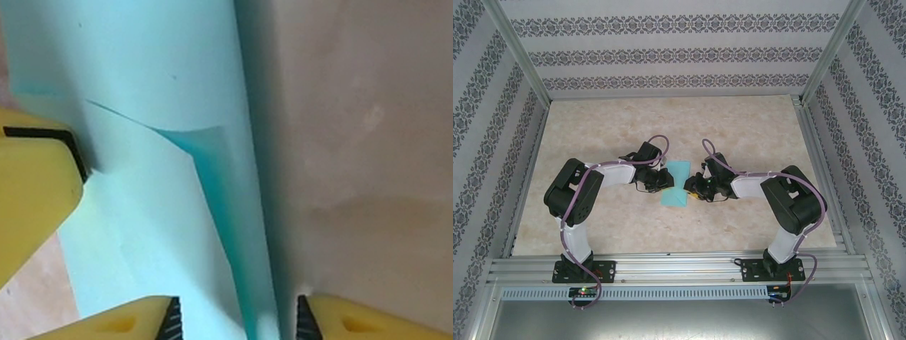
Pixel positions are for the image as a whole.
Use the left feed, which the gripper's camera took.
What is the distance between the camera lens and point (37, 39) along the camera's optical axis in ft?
0.433

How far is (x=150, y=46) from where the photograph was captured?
3.87 inches

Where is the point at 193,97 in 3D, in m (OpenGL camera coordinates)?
(-0.005, 0.012, -0.094)

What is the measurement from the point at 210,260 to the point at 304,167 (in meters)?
0.034

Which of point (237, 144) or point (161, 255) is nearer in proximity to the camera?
point (237, 144)

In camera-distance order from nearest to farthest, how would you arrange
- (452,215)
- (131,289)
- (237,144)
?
1. (452,215)
2. (237,144)
3. (131,289)

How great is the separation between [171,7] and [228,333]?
0.064 meters

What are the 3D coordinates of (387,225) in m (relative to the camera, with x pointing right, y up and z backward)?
(0.022, -0.007, -0.077)

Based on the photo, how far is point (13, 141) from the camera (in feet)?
0.390

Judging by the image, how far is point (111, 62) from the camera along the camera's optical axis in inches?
4.32

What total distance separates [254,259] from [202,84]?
3.2 cm

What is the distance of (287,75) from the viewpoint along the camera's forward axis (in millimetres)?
80

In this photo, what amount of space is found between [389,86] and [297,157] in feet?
0.068

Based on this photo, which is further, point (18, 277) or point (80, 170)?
point (18, 277)

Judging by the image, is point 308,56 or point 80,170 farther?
point 80,170

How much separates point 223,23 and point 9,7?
79 millimetres

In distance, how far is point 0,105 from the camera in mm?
170

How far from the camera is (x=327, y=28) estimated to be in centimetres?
7.1

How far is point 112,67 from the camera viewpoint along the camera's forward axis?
0.110 metres

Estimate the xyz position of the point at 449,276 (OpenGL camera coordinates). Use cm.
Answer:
(2.8, -1.3, -7.3)

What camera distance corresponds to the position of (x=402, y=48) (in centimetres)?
6.5

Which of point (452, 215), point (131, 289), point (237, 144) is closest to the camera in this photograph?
point (452, 215)
